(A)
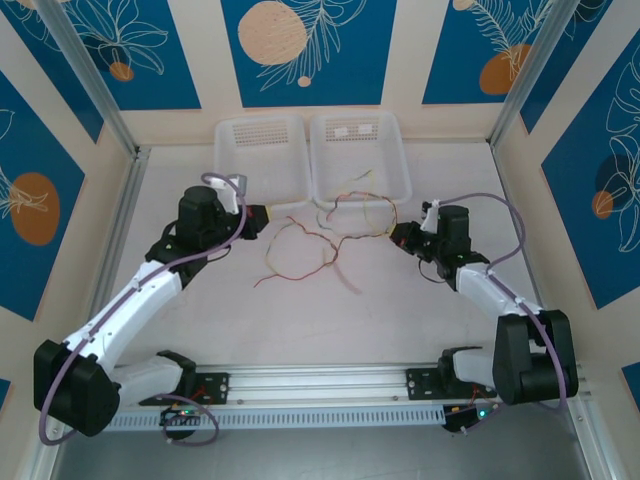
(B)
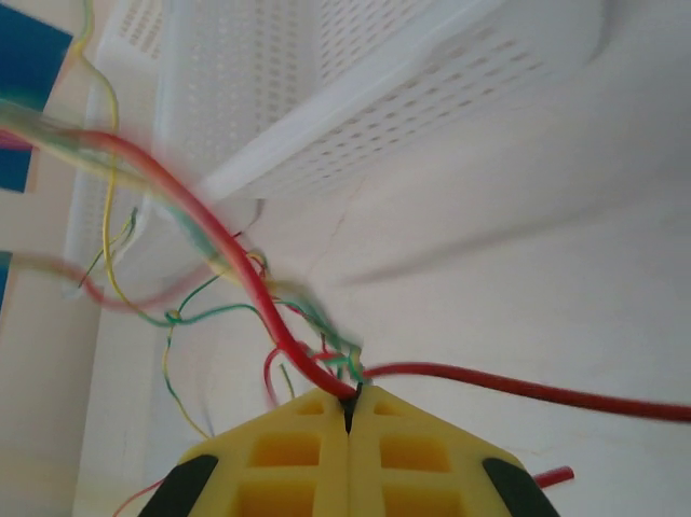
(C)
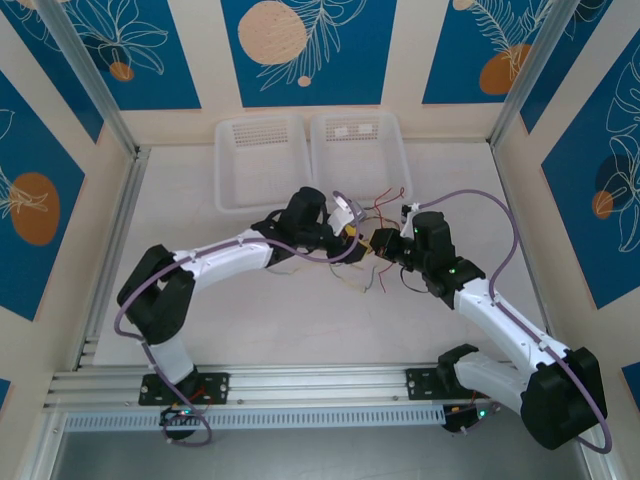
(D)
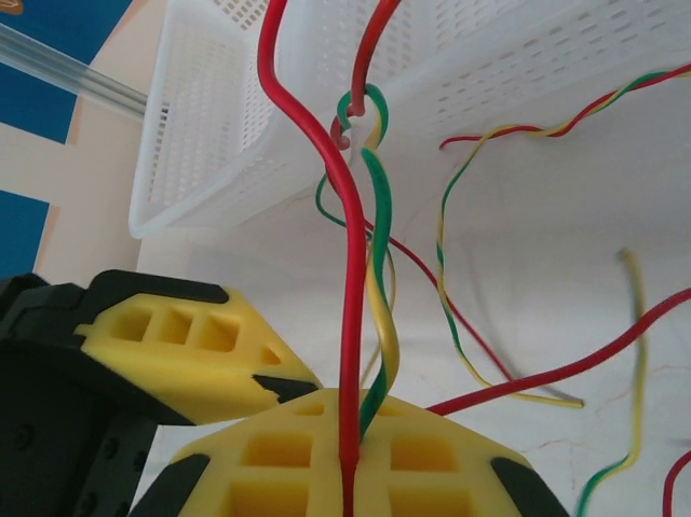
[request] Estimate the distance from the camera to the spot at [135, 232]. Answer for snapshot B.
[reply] 11.2 inches.
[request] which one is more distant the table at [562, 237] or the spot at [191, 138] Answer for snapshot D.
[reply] The spot at [191, 138].
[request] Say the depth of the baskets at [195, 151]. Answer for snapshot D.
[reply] 19.3 inches.
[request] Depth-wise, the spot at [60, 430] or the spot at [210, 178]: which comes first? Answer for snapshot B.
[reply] The spot at [210, 178].
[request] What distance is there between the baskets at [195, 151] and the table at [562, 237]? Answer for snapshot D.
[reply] 16.0 inches.
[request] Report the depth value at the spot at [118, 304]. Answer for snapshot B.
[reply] 25.2 inches.
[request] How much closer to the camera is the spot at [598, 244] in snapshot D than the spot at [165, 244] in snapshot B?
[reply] 4.6 inches.
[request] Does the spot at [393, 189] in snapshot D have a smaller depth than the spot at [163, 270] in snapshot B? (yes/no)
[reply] Yes.
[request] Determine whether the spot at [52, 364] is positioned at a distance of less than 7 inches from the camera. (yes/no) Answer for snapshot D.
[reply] Yes.
